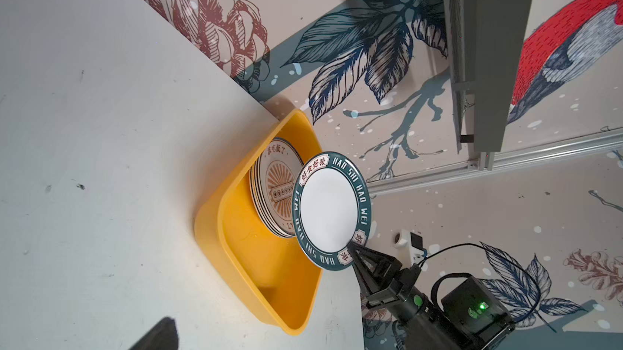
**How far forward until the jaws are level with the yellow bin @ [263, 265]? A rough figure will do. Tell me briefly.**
28 cm ahead.

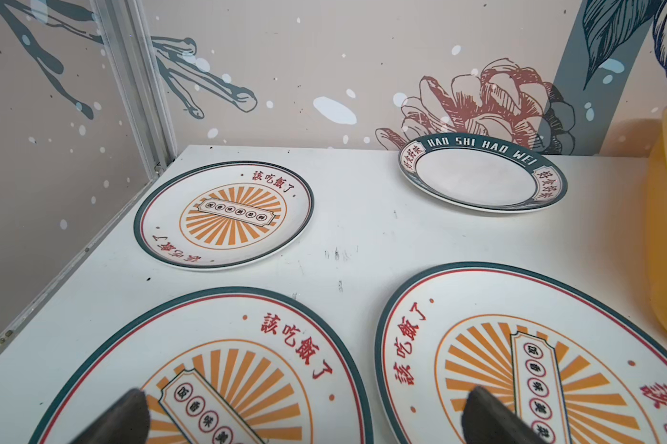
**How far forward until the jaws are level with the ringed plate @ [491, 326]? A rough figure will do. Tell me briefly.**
11 cm ahead.

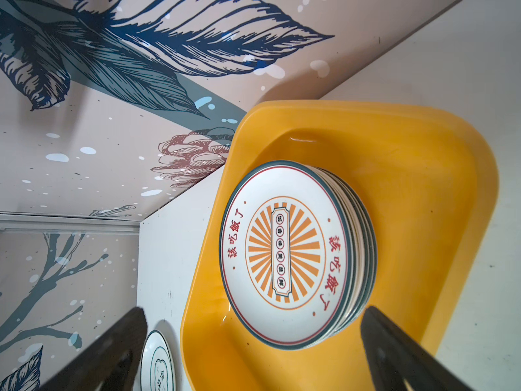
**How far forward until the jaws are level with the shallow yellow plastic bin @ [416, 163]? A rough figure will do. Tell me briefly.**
12 cm ahead.

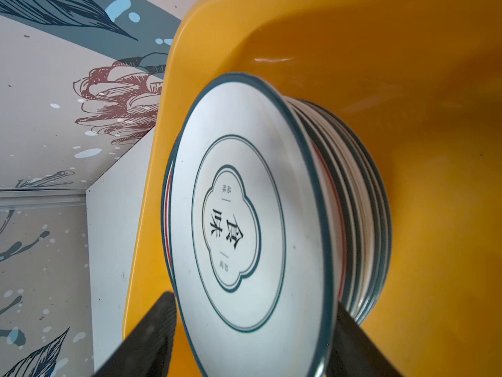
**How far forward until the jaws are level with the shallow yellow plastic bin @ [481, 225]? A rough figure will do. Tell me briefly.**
3 cm ahead.

